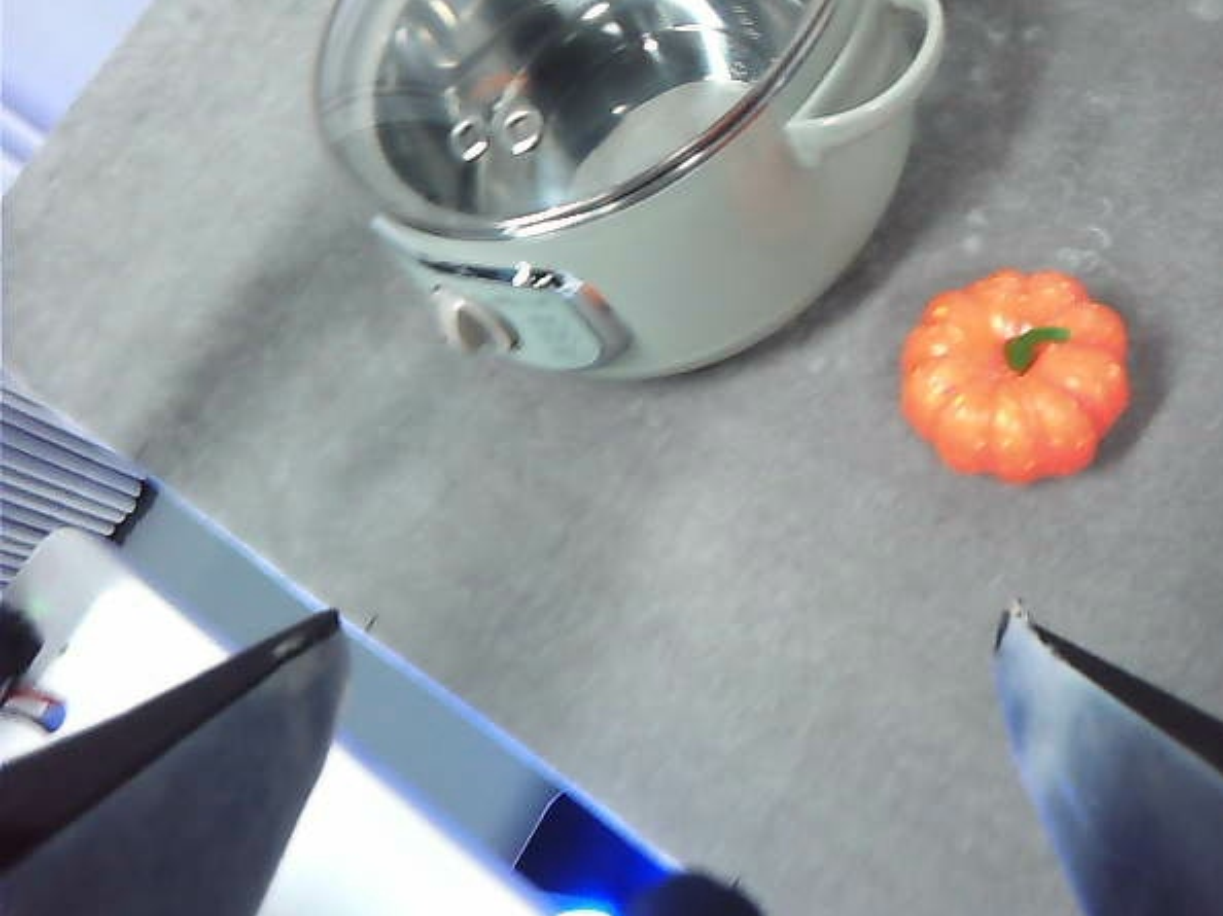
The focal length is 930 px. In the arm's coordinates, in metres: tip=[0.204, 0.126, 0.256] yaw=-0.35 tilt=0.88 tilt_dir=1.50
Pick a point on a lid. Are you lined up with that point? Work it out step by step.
Lid: pixel (505, 99)
Spot straight below the gripper: (883, 812)
Error right in the image ≈ -0.154 m
Error up in the image ≈ 0.345 m
Image right, in the arm's axes = (cos(yaw), sin(yaw)) = (cos(-0.35), sin(-0.35)) = (0.939, -0.343)
Image up, in the arm's axes = (-sin(yaw), cos(yaw)) = (0.343, 0.939)
Move = error right × image right + error up × image up = -0.154 × (0.939, -0.343) + 0.345 × (0.343, 0.939) = (-0.026, 0.377) m
New position = tip + move = (0.204, 0.126) + (-0.026, 0.377) = (0.178, 0.503) m
Length of the move = √((-0.026)² + 0.377²) = 0.378 m
Lined up (within 0.02 m)? 0.378 ≥ 0.02, so no
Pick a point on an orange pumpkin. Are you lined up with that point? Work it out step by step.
Orange pumpkin: pixel (1014, 361)
Spot straight below the gripper: (883, 812)
Error right in the image ≈ 0.067 m
Error up in the image ≈ 0.145 m
Image right, in the arm's axes = (cos(yaw), sin(yaw)) = (cos(-0.35), sin(-0.35)) = (0.939, -0.343)
Image up, in the arm's axes = (-sin(yaw), cos(yaw)) = (0.343, 0.939)
Move = error right × image right + error up × image up = 0.067 × (0.939, -0.343) + 0.145 × (0.343, 0.939) = (0.113, 0.113) m
New position = tip + move = (0.204, 0.126) + (0.113, 0.113) = (0.317, 0.239) m
Length of the move = √(0.113² + 0.113²) = 0.160 m
Lined up (within 0.02 m)? 0.160 ≥ 0.02, so no
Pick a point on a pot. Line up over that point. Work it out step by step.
Pot: pixel (542, 141)
Spot straight below the gripper: (883, 812)
Error right in the image ≈ -0.141 m
Error up in the image ≈ 0.332 m
Image right, in the arm's axes = (cos(yaw), sin(yaw)) = (cos(-0.35), sin(-0.35)) = (0.939, -0.343)
Image up, in the arm's axes = (-sin(yaw), cos(yaw)) = (0.343, 0.939)
Move = error right × image right + error up × image up = -0.141 × (0.939, -0.343) + 0.332 × (0.343, 0.939) = (-0.019, 0.360) m
New position = tip + move = (0.204, 0.126) + (-0.019, 0.360) = (0.185, 0.486) m
Length of the move = √((-0.019)² + 0.360²) = 0.361 m
Lined up before the move (within 0.02 m)? 0.361 ≥ 0.02, so no
